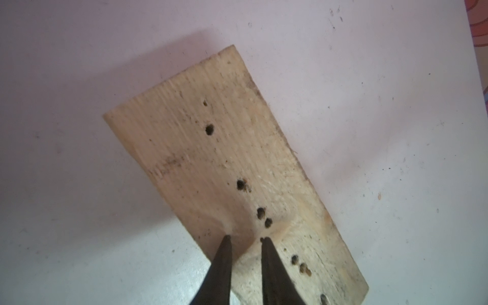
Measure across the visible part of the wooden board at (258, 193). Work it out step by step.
True size ≈ 8.0 cm
Edges: (189, 232), (302, 169)
Apparent size = sqrt((302 - 189)^2 + (232 - 169)^2) = 129 px
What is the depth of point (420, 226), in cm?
22.5
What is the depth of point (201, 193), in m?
0.10
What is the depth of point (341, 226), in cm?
17.8
